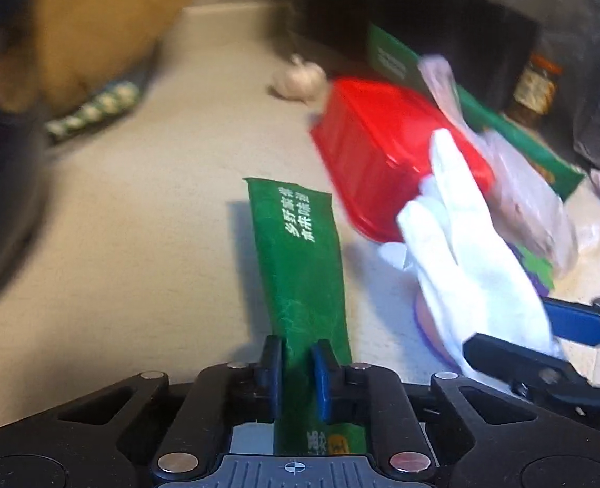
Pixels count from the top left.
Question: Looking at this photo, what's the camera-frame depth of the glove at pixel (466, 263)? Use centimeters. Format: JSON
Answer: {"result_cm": 17.0}

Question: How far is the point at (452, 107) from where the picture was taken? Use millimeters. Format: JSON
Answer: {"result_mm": 301}

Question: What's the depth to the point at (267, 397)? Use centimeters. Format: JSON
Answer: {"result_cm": 9.6}

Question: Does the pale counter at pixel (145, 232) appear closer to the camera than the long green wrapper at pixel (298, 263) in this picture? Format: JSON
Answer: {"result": false}

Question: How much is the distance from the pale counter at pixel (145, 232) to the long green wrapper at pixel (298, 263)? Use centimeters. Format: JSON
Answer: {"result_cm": 11.7}

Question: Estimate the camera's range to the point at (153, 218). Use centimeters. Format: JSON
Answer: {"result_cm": 25.1}

